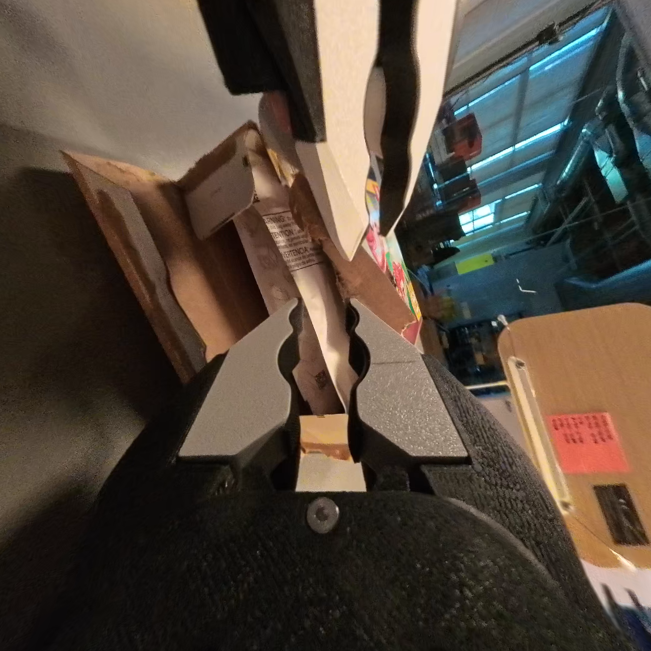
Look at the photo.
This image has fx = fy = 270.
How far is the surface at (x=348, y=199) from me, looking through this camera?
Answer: 111 mm
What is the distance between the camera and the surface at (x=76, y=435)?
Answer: 93 mm
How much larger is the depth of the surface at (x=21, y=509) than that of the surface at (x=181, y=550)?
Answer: 33 mm
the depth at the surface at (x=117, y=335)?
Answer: 111 mm
